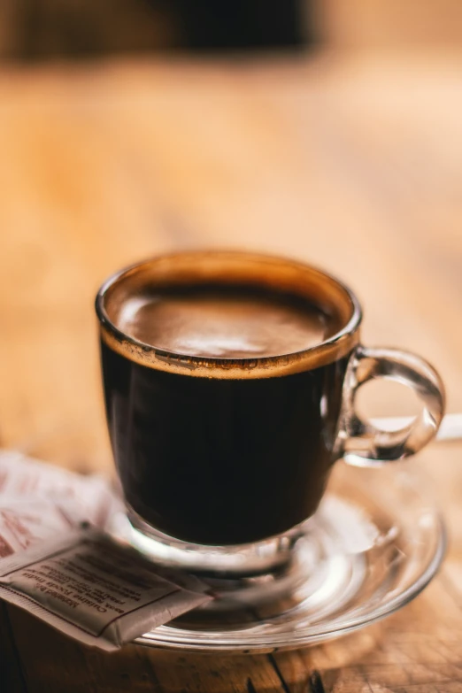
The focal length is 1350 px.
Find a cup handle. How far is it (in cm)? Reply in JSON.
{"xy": [376, 439], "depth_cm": 37.1}
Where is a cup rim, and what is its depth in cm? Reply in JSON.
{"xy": [230, 364], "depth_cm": 33.1}
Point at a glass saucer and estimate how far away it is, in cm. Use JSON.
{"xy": [327, 571], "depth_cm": 36.8}
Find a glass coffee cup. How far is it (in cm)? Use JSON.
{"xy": [240, 403], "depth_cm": 33.7}
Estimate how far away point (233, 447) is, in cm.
34.2
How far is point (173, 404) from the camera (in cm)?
33.9
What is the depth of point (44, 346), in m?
0.472
